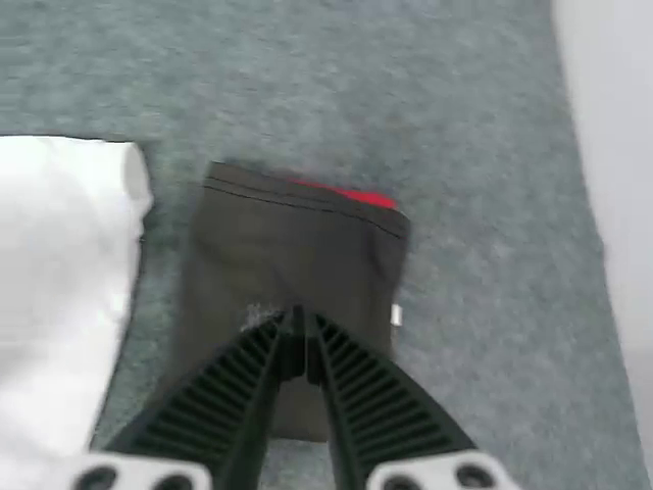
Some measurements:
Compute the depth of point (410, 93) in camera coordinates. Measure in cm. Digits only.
41.1
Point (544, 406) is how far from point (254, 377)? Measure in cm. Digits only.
37.3
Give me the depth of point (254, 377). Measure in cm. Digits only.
10.5
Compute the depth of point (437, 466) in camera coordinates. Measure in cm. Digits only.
7.3
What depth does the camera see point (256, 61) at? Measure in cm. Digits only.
36.8
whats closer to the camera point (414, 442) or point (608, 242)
point (414, 442)
